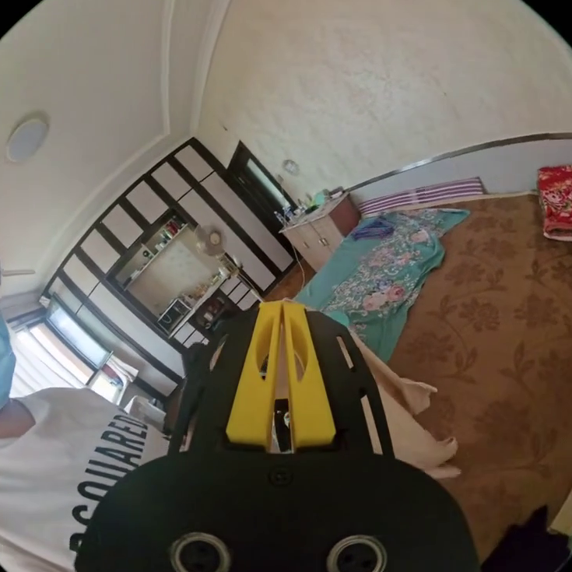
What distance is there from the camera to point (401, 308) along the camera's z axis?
1151 mm

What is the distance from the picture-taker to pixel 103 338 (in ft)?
10.496

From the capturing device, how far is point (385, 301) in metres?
1.285

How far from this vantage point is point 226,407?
6.2 centimetres

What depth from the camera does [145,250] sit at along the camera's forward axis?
379.2 centimetres

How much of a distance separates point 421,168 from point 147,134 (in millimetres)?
3837

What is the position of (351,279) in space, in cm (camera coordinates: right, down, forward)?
(53.7, -5.6, 176.1)

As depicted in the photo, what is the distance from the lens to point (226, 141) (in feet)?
10.907

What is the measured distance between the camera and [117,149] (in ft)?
7.770

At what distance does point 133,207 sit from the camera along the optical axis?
11.312ft

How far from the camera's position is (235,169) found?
12.924 ft

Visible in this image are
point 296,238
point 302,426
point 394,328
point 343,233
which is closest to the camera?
point 302,426

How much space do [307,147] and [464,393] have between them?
9.105 feet

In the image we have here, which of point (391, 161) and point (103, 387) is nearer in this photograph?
point (391, 161)

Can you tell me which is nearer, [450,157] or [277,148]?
[450,157]

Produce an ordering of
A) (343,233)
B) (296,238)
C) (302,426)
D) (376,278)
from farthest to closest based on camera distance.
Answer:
(296,238) → (343,233) → (376,278) → (302,426)

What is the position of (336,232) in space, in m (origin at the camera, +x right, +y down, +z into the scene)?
(0.606, -0.650, 2.569)

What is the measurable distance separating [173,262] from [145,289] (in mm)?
813

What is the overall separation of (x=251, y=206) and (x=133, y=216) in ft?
7.729

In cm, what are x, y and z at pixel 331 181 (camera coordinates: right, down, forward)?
(58.4, -132.9, 260.2)

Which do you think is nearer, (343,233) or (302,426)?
(302,426)

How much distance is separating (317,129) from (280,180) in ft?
4.416

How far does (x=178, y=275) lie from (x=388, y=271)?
157.06 inches
